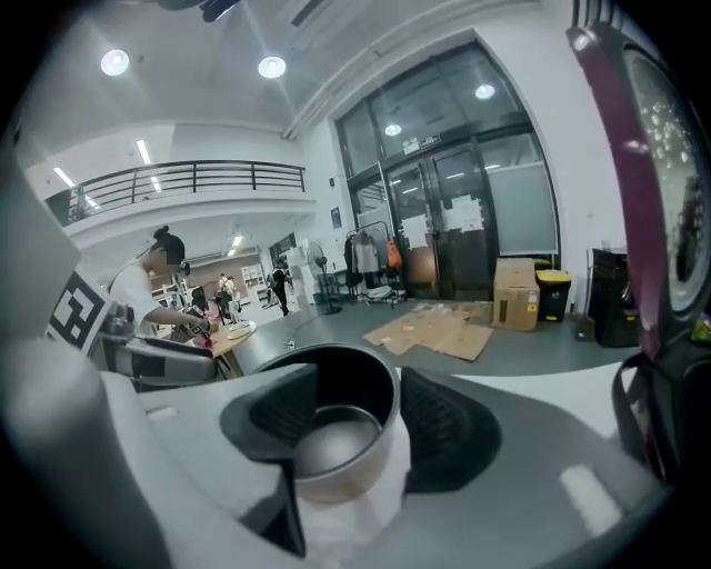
<question>Can you tell if the point at (x=261, y=193) is more than 7 metres away from the camera?</question>
<answer>No</answer>
<question>Identify whichever of the point at (x=242, y=269) and the point at (x=390, y=231) lies farther from the camera. Use a full sentence.</question>
<answer>When the point at (x=242, y=269) and the point at (x=390, y=231) are compared by camera distance, the farther is the point at (x=242, y=269).</answer>
<question>Can you tell me which is farther away, the point at (x=503, y=339) or the point at (x=372, y=210)? Use a full sentence.</question>
<answer>Between the point at (x=372, y=210) and the point at (x=503, y=339), the one that lies farther from the camera is the point at (x=372, y=210).</answer>
<question>What's the z-distance of the point at (x=344, y=189) from the camera in meters? Tell me briefly.</question>
<answer>The depth of the point at (x=344, y=189) is 3.35 metres.</answer>
<question>Depth estimate for the point at (x=377, y=317), please. [meters] Use a full sentence.</question>
<answer>The distance between the lens and the point at (x=377, y=317) is 2.63 metres.</answer>
<question>Find the real distance, not the image one, between the point at (x=390, y=231) and the point at (x=503, y=339). [meters] Use a full sentence.</question>
<answer>The distance separating the point at (x=390, y=231) and the point at (x=503, y=339) is roughly 2.49 metres.</answer>
